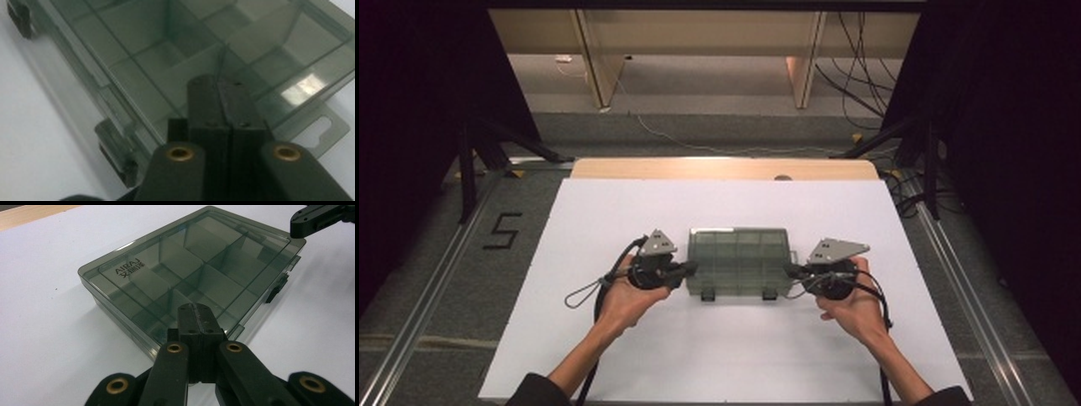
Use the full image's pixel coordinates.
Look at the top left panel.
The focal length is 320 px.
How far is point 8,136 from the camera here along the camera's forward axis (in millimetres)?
171

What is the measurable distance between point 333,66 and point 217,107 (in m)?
0.095

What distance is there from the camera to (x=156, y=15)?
0.189 m

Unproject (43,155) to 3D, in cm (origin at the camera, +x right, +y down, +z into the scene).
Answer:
(-6.8, 2.8, 16.7)

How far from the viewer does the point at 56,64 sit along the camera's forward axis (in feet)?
0.647

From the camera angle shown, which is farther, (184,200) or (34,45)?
(34,45)

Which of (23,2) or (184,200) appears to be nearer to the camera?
(184,200)

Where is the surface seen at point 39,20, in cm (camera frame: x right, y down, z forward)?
(-7.7, -4.5, 17.9)

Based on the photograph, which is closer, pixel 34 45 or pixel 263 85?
pixel 263 85

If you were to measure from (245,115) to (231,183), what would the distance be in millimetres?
18

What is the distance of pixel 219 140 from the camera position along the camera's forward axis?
7.9 centimetres

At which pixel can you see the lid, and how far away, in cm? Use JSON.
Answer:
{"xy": [167, 12], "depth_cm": 19.0}

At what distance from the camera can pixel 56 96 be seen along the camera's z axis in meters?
0.186

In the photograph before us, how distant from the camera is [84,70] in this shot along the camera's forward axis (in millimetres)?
143

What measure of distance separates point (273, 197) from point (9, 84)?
172 millimetres

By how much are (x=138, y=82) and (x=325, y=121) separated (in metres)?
0.090

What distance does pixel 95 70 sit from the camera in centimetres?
13.5

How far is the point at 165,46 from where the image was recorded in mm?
207
